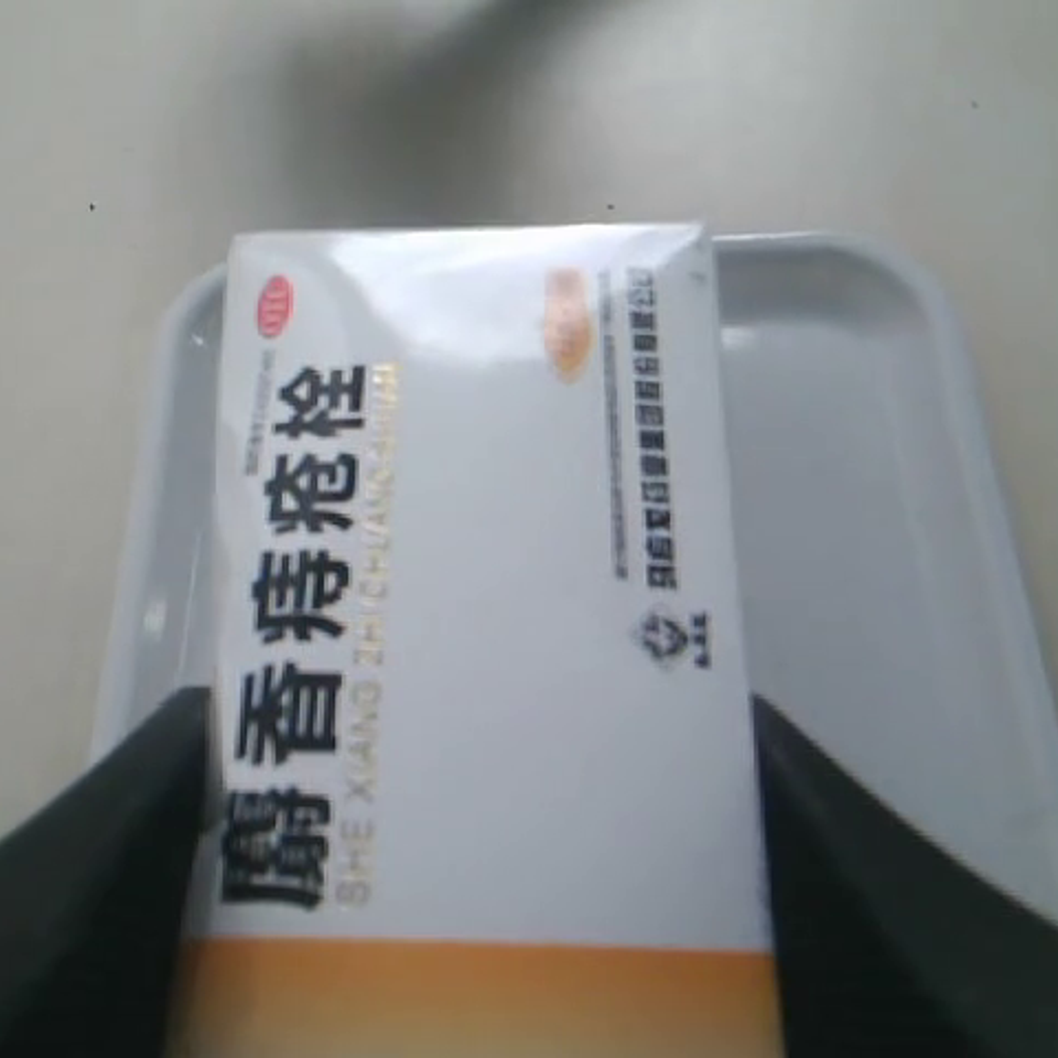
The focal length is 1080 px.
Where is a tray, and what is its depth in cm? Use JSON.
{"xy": [915, 574], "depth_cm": 23.8}
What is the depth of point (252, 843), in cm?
9.4
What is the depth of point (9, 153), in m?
0.31
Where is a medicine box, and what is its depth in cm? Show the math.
Pixel: (474, 620)
Opposite edges: (219, 641), (741, 641)
Size in pixels = 741 − 219 = 522 px
Physical size ≈ 4.8 cm
Depth = focal length × physical size / size in pixels = 1080 × 4.8 / 522 = 9.9 cm
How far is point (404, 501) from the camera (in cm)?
10.4
